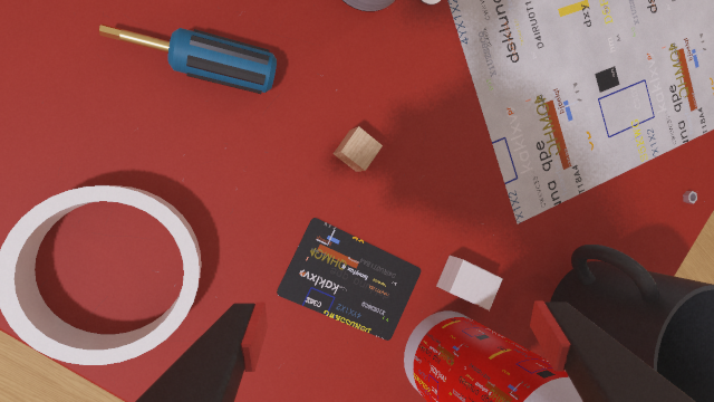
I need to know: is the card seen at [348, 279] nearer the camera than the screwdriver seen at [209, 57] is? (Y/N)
N.

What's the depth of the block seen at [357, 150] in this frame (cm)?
It's about 26.1 cm away.

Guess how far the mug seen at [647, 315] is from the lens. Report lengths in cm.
Its depth is about 26.2 cm.

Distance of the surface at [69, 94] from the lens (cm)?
Its depth is about 23.1 cm.

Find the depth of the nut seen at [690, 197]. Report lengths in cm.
Approximately 36.6 cm.

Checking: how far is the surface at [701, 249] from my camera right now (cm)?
141.9 cm.

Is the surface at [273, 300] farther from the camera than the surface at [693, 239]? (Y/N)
N.

